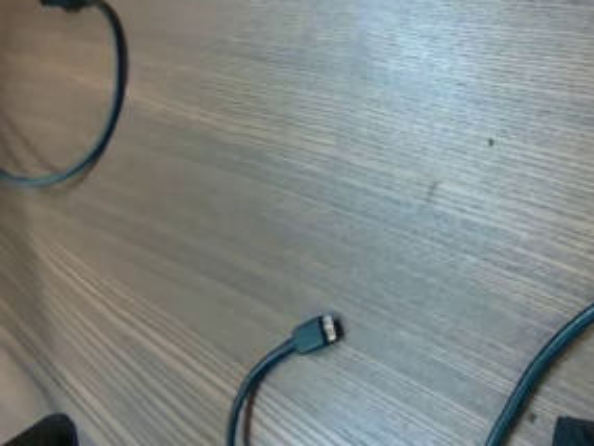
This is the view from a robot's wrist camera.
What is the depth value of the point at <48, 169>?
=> The point at <48, 169> lies at roughly 54.9 cm from the camera.
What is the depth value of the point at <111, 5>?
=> The point at <111, 5> lies at roughly 50.2 cm from the camera.
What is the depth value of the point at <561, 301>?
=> The point at <561, 301> lies at roughly 27.0 cm from the camera.
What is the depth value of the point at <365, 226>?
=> The point at <365, 226> lies at roughly 33.7 cm from the camera.
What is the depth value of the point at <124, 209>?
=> The point at <124, 209> lies at roughly 47.5 cm from the camera.
